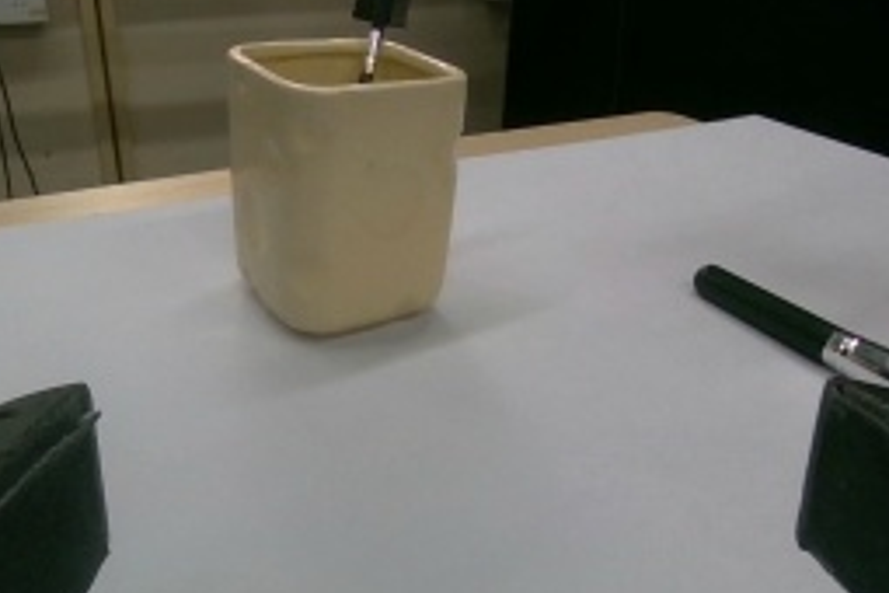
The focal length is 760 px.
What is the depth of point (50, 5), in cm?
129.2
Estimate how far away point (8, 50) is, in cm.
128.6
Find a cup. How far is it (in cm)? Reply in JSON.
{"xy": [343, 144], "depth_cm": 28.1}
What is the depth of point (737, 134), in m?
0.645
